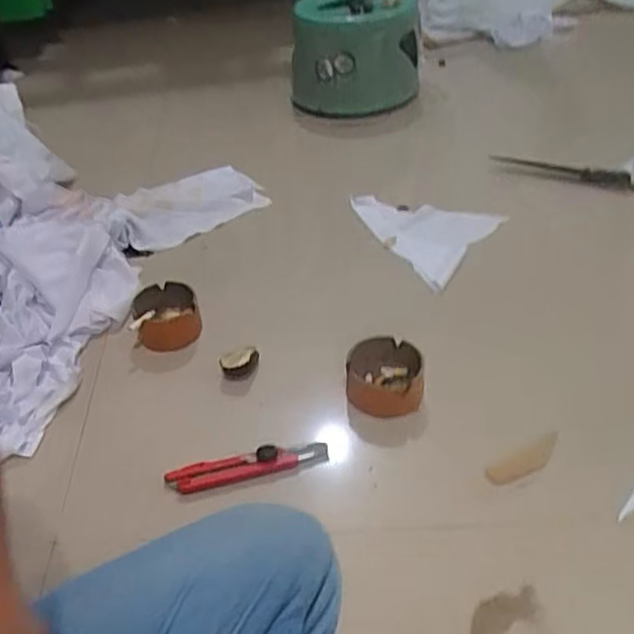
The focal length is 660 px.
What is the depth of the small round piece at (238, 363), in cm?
77.9
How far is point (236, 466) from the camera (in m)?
0.665
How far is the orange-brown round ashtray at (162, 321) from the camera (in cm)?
84.7
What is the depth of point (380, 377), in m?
0.700
